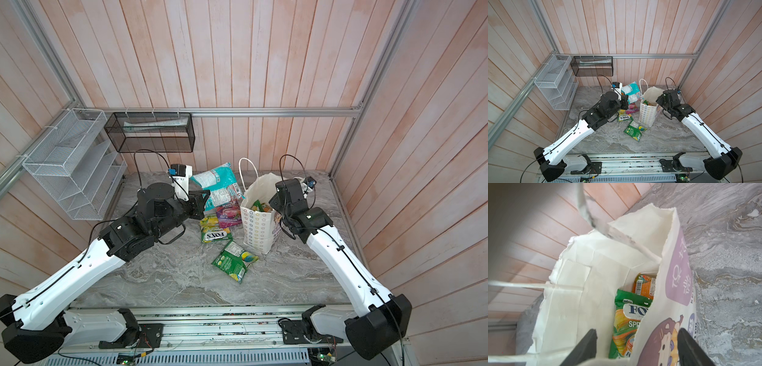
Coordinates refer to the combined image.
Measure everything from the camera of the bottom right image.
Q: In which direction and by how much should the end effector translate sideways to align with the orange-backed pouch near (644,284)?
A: right 1.4 cm
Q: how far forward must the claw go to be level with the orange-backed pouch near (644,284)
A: roughly 19.2 cm
